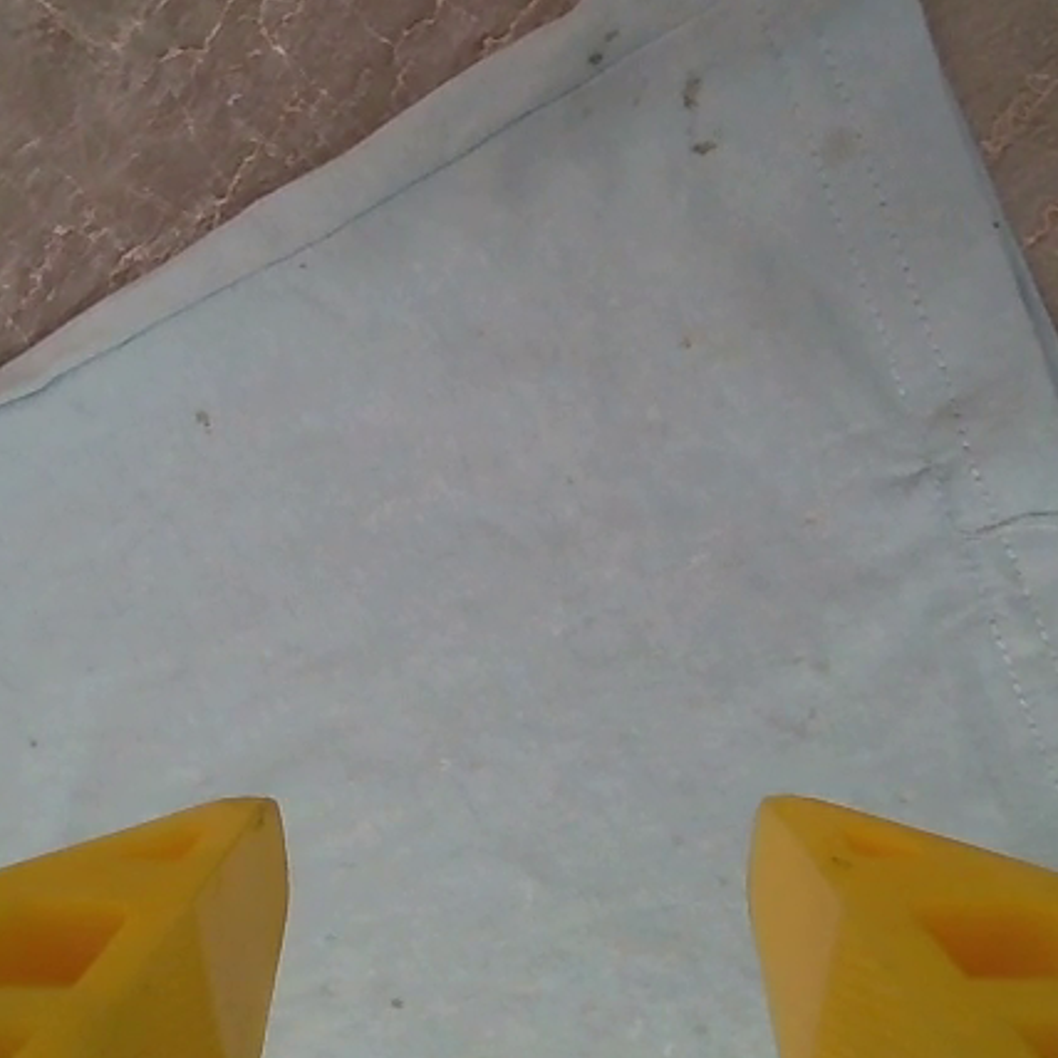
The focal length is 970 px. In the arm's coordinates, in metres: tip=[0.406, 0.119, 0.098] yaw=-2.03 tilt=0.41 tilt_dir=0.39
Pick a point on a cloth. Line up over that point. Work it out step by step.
Cloth: at (605, 472)
Where the gripper would land: (657, 598)
Error right in the image ≈ -0.009 m
Error up in the image ≈ 0.021 m
Image right, in the arm's axes = (cos(yaw), sin(yaw)) = (cos(-2.03), sin(-2.03)) = (-0.443, -0.896)
Image up, in the arm's axes = (-sin(yaw), cos(yaw)) = (0.896, -0.443)
Move = error right × image right + error up × image up = -0.009 × (-0.443, -0.896) + 0.021 × (0.896, -0.443) = (0.023, -0.001) m
New position = tip + move = (0.406, 0.119) + (0.023, -0.001) = (0.429, 0.118) m
Distance to move = √(0.023² + (-0.001)²) = 0.023 m
Lined up before the move (within 0.02 m)? 0.023 ≥ 0.02, so no
